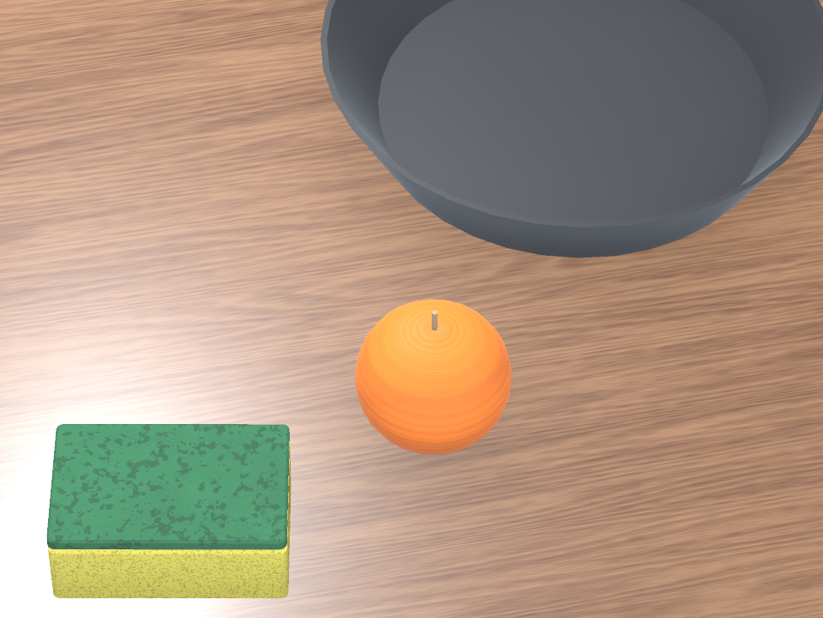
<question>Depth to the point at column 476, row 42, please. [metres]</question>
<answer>approximately 1.56 m</answer>
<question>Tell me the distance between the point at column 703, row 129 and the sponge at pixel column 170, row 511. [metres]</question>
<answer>approximately 0.36 m</answer>
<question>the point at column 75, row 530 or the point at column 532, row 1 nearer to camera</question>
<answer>the point at column 75, row 530</answer>
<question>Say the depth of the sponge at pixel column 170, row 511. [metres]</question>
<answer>approximately 1.32 m</answer>
